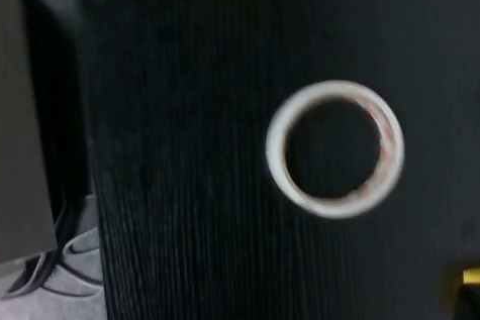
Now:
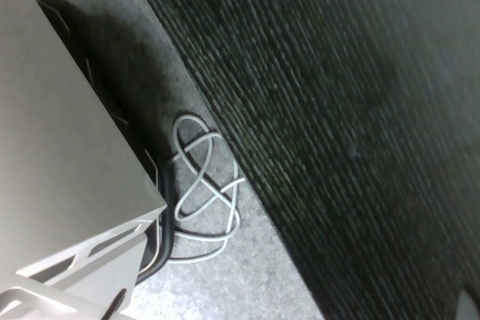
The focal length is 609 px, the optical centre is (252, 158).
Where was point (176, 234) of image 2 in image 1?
[57, 267]
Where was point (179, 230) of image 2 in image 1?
[61, 264]
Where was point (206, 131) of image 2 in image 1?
hidden
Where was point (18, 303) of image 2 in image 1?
out of view
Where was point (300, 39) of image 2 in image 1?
[204, 242]
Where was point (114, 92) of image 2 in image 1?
[59, 115]
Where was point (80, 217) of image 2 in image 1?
out of view
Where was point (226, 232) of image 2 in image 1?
hidden
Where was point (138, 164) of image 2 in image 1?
[49, 199]
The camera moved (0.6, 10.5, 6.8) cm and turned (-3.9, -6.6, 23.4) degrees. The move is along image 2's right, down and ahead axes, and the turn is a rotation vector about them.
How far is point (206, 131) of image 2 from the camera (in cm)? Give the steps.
Same point in image 1: hidden, so can't triangulate
Estimated depth ≈ 133.8 cm
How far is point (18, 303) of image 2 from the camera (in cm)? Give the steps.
Same point in image 1: out of view, so can't triangulate
Estimated depth ≈ 55.8 cm
